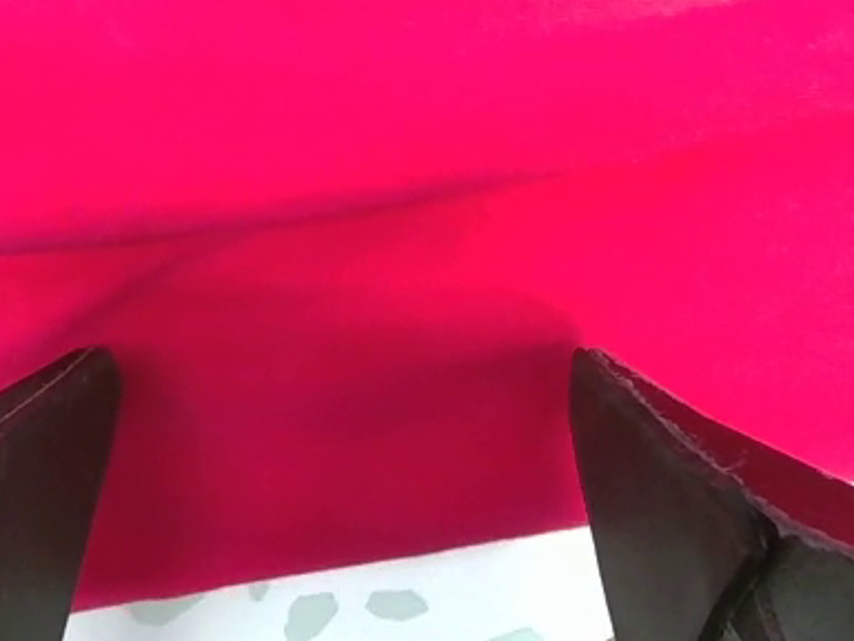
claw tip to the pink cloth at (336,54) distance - 5.3 centimeters
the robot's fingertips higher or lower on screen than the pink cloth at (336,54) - lower
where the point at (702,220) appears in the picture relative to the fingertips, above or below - above
